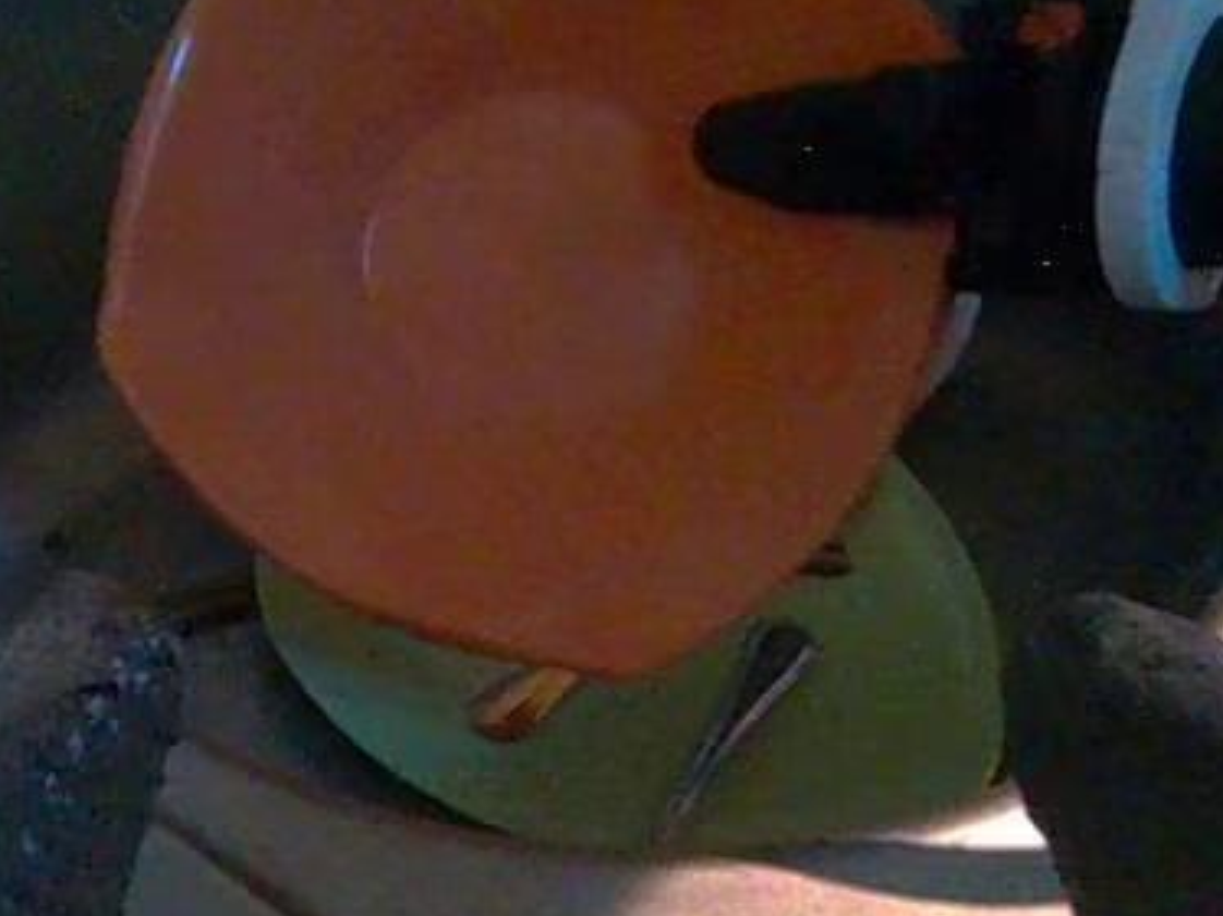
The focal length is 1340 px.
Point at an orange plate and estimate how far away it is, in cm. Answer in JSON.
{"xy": [534, 390], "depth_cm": 30.6}
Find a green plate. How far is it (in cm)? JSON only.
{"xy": [891, 734], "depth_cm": 37.7}
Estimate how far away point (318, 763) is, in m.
0.380
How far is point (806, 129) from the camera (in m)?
0.291
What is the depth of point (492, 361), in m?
0.309
